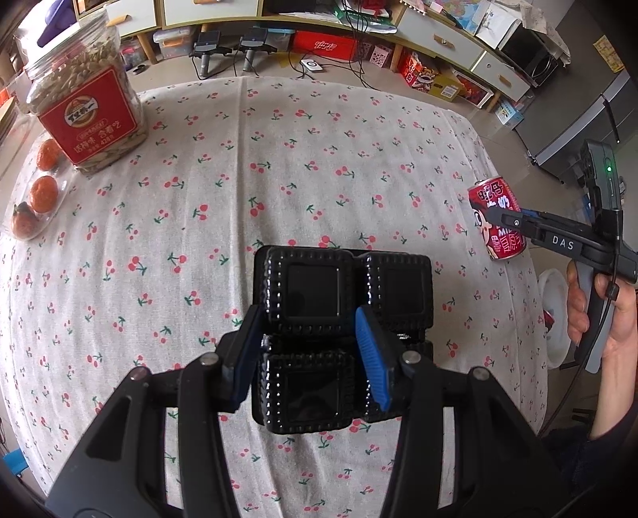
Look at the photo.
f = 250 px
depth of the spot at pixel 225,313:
15.9 cm.
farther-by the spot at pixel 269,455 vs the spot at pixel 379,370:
5.4 cm.
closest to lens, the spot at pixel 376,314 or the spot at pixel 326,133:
The spot at pixel 376,314.
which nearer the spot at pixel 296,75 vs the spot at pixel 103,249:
The spot at pixel 103,249.
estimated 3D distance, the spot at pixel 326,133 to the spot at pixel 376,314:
19.0 cm.
